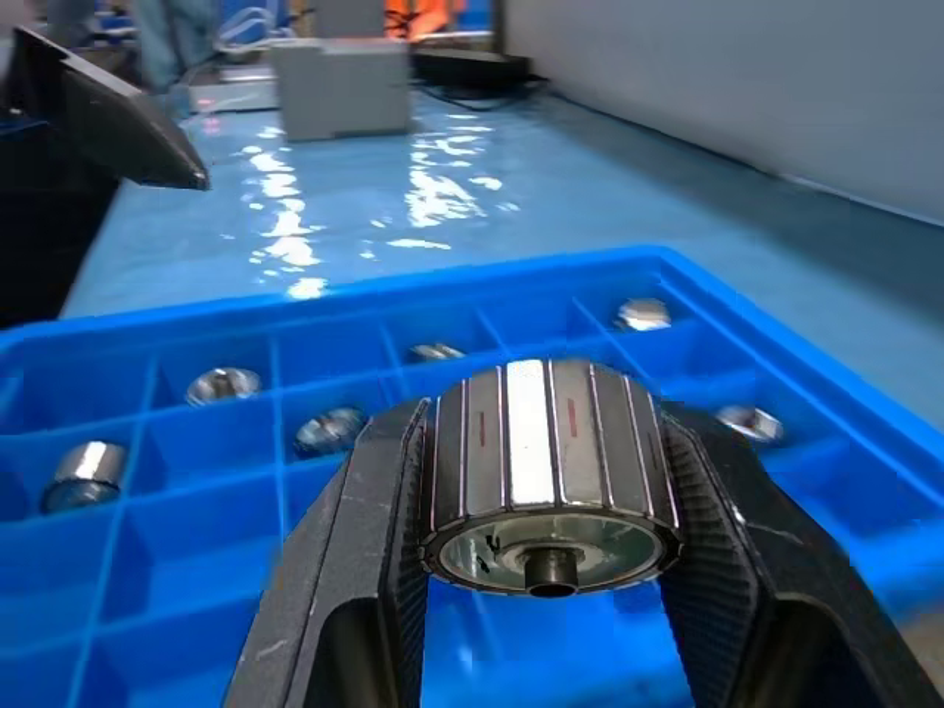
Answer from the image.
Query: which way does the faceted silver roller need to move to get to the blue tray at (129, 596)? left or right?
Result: left
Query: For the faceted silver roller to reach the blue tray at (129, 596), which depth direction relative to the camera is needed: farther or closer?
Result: farther
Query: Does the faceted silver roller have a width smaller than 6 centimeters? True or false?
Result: true
